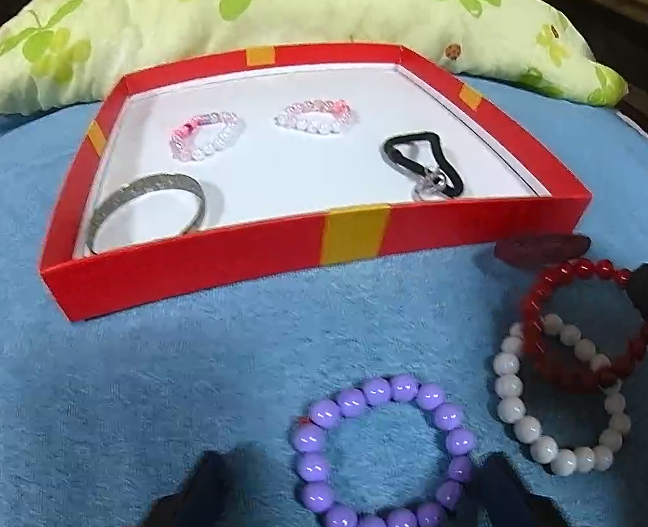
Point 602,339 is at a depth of 15 centimeters.
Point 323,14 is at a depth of 34 centimeters.
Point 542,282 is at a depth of 15 centimeters.
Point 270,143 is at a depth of 24 centimeters.
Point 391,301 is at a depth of 16 centimeters.
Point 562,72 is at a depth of 39 centimeters.
